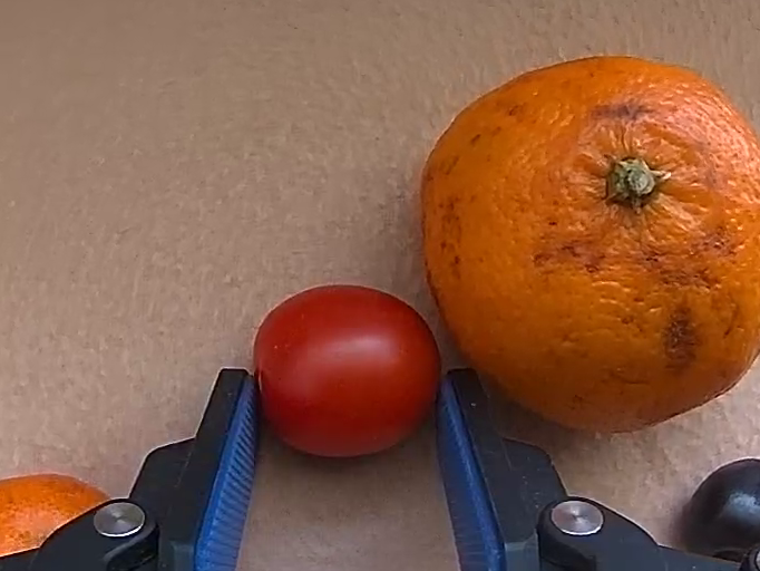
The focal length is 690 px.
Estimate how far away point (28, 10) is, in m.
0.151
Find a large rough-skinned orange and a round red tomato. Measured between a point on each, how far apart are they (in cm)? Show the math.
Large rough-skinned orange: at (605, 219), depth ≈ 9.8 cm
Round red tomato: at (346, 359), depth ≈ 10.8 cm
Difference in the image plane ≈ 4.5 cm
Depth difference = 10.8 − 9.8 = 1.0 cm
Distance = √(difference in the image plane² + depth difference²) = √(4.5² + 1.0²) = 4.6 cm
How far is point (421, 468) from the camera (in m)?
0.124
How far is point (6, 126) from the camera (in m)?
0.139
